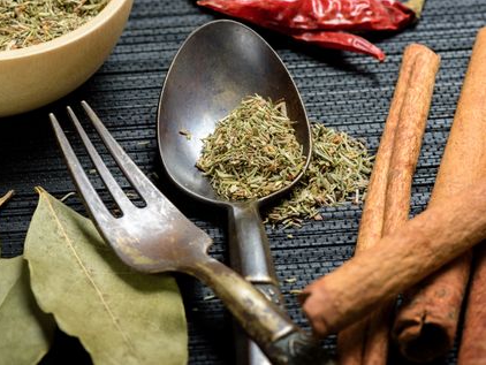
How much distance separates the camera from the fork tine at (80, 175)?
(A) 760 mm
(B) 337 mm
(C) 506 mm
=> B
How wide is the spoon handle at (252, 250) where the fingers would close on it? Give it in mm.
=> 10 mm
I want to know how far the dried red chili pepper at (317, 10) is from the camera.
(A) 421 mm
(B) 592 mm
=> A
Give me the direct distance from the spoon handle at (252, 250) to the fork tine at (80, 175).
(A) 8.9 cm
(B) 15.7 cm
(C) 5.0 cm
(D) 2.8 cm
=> C
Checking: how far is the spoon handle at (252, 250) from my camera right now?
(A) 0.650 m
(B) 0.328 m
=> B
